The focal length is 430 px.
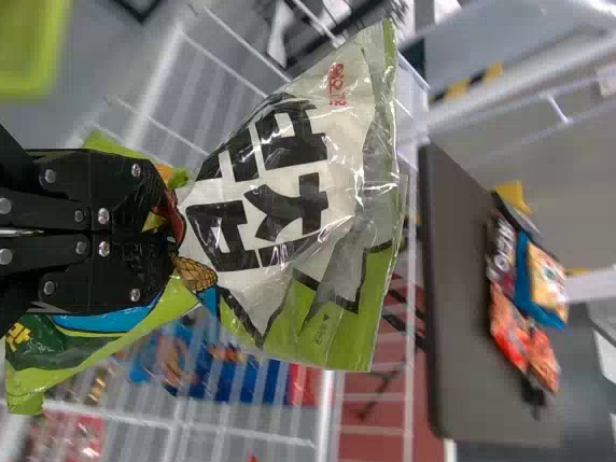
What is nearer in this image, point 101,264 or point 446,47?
point 101,264

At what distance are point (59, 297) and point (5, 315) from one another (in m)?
0.013

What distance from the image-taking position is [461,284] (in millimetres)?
1084

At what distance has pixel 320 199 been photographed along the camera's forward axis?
0.147 metres

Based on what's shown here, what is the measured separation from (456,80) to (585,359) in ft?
12.958

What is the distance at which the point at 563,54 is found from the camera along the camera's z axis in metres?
0.374

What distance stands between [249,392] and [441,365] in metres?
0.621

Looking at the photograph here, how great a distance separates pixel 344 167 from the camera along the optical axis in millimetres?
151

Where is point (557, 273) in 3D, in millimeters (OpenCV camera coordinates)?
(777, 131, 1295)

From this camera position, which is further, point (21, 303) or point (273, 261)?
point (273, 261)

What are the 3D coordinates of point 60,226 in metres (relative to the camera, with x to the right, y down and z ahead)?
(-0.066, -0.001, 0.114)

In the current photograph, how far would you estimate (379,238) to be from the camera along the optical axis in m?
0.152

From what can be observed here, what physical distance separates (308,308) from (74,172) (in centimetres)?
8.8

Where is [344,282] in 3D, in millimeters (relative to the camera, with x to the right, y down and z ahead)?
(13, 19, 154)

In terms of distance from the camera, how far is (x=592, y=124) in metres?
1.378

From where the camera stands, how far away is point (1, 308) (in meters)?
0.100

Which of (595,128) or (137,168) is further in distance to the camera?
(595,128)

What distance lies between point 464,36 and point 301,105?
2136 millimetres

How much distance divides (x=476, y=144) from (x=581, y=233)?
0.523 metres

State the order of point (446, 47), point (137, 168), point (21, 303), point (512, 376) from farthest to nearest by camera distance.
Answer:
point (446, 47)
point (512, 376)
point (137, 168)
point (21, 303)

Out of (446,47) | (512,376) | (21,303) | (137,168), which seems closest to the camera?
(21,303)

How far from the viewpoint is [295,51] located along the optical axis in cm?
209.1

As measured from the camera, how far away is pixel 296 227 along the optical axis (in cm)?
14.7
